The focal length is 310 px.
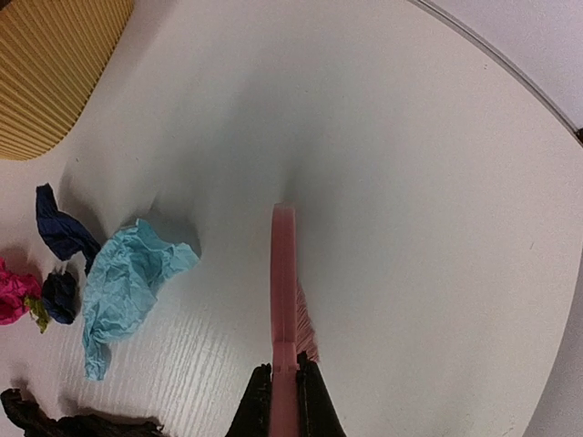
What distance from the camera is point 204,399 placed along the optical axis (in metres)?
0.205

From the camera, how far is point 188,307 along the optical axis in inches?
8.21

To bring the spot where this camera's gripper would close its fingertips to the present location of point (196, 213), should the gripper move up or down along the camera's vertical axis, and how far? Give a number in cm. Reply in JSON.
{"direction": "up", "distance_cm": 5.6}

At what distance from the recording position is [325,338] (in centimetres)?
22.5

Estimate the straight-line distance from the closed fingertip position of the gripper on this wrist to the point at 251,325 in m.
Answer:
0.127

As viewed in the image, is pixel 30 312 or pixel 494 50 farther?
pixel 494 50

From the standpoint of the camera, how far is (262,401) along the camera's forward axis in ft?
0.228

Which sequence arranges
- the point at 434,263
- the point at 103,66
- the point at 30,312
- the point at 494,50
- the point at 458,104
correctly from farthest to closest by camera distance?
the point at 494,50
the point at 458,104
the point at 434,263
the point at 103,66
the point at 30,312

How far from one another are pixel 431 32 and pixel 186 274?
336mm

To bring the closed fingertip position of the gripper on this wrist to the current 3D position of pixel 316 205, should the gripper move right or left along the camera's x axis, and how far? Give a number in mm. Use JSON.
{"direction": "right", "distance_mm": 24}

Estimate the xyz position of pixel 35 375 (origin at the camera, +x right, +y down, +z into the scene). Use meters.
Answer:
(-0.206, 0.129, 0.178)

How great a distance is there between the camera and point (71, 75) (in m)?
0.164

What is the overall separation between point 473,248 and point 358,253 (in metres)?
0.122

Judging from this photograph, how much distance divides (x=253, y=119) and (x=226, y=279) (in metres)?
0.119

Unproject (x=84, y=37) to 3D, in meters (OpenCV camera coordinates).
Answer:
(-0.136, -0.123, 0.157)

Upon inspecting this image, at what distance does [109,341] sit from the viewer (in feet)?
0.627

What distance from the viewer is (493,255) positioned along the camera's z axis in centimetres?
26.1

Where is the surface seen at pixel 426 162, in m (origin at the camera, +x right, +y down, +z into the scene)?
(0.124, -0.050, 0.253)

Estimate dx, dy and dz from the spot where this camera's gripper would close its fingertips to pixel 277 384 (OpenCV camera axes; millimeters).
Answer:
(-1, -7, -16)

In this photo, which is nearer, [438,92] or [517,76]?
[438,92]

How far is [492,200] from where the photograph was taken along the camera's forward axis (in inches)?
10.47

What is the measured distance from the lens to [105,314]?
185 mm

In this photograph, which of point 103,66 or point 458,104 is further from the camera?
point 458,104

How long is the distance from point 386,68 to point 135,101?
218 millimetres

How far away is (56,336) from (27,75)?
18.7cm

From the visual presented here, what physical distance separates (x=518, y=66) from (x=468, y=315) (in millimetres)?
343

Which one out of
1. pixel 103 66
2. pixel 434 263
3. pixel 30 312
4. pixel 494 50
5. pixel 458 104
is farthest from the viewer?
pixel 494 50
